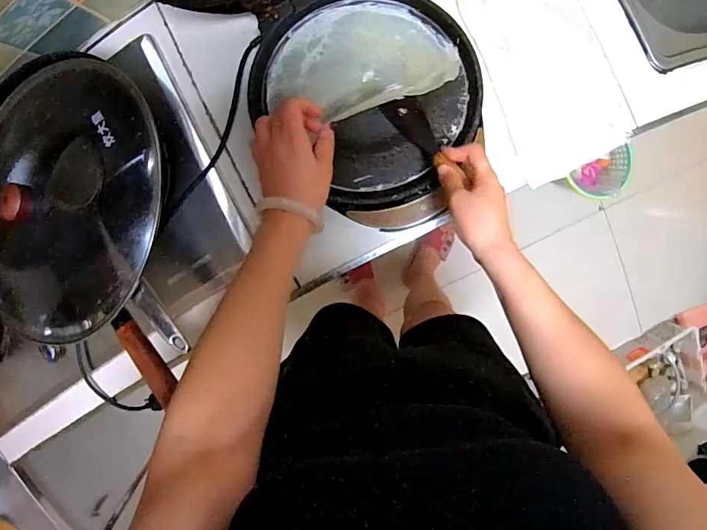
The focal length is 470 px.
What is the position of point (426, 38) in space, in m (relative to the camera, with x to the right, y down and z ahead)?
(0.084, -0.285, 0.527)

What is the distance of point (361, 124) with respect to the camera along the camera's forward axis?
562 millimetres

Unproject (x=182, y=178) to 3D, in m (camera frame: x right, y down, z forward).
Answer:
(-0.227, -0.119, 0.584)

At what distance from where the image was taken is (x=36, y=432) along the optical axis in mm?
641

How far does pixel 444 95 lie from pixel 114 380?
24.53 inches

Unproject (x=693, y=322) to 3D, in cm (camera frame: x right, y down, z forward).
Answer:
(116.8, 16.7, 128.4)

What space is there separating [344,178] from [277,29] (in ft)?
0.691

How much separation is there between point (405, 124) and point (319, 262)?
0.210m

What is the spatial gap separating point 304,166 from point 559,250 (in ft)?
3.992

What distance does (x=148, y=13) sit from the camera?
55.4 cm

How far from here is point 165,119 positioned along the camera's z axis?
0.568 meters

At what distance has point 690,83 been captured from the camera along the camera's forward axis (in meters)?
0.543

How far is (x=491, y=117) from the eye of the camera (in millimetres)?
575

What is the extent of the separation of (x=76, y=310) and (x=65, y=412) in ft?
0.858

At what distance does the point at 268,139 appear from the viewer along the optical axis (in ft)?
1.473

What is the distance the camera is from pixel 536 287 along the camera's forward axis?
39.0cm

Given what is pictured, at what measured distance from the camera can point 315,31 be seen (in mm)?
528
